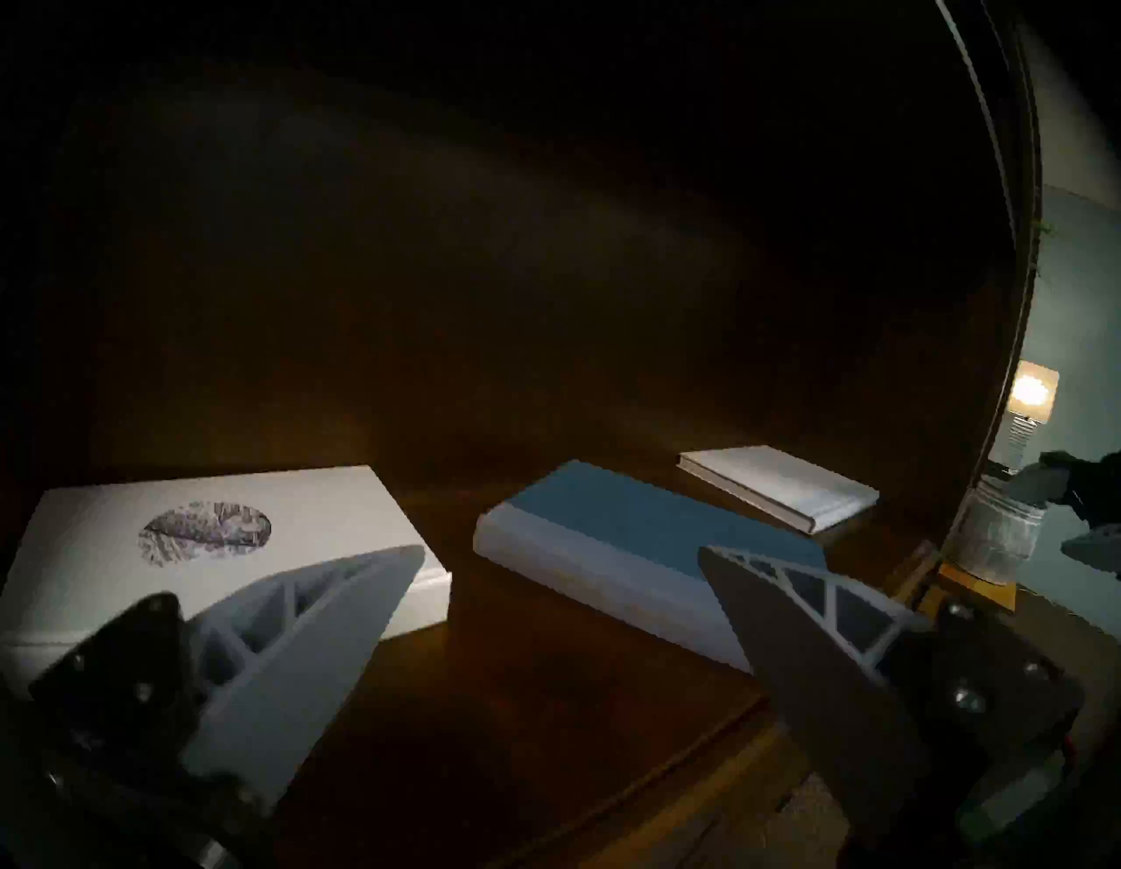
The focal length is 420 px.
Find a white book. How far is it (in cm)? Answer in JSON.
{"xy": [799, 493], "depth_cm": 50.1}
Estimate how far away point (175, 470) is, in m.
0.26
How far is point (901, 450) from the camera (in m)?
0.54
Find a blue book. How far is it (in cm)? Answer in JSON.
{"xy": [613, 541], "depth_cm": 29.5}
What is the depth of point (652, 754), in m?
0.18
